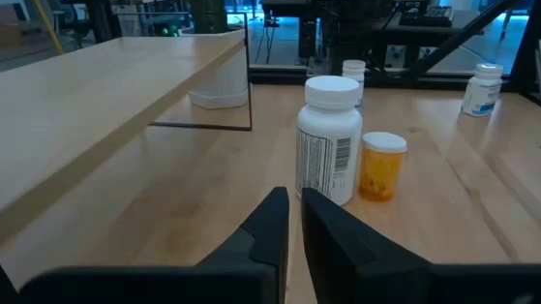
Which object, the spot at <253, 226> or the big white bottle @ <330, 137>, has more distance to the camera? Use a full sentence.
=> Between the spot at <253, 226> and the big white bottle @ <330, 137>, the greater distance from the camera belongs to the big white bottle @ <330, 137>.
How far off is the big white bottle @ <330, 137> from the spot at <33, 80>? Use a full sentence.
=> As the crow flies, the spot at <33, 80> to the big white bottle @ <330, 137> is 27.0 cm.
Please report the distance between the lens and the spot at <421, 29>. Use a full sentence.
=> The image puts the spot at <421, 29> at a depth of 101.2 cm.
